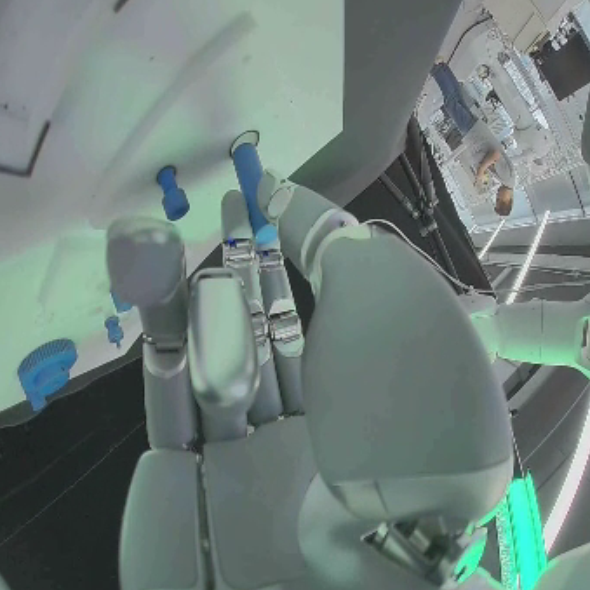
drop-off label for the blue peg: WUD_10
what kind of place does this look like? a robotics lab or workshop
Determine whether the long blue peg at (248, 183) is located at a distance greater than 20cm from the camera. No
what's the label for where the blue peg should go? WUD_10
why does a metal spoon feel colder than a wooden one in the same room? metal conducts heat away from your hand faster than wood does.
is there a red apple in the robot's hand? no, there isn't
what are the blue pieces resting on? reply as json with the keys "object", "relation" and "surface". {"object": "blue pieces", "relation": "on", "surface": "pale tabletop"}
